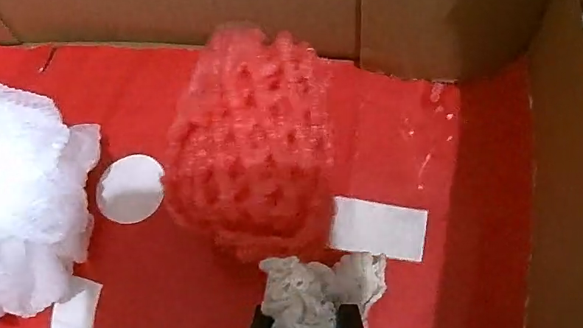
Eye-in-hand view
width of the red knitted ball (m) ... 0.050
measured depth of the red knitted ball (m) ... 0.132
